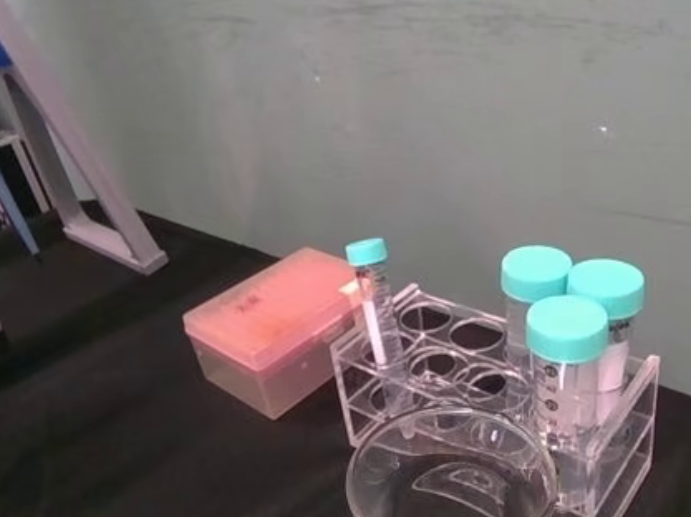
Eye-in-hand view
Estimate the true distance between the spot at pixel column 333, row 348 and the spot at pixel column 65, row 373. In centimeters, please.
25.8 centimeters
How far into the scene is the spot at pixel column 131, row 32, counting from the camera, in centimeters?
114.2 centimeters
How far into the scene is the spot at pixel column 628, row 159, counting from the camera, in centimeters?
62.4 centimeters
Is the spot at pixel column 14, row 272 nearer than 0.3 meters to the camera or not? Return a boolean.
false
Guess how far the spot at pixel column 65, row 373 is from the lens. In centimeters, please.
51.2 centimeters
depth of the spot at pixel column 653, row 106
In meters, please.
0.585 meters
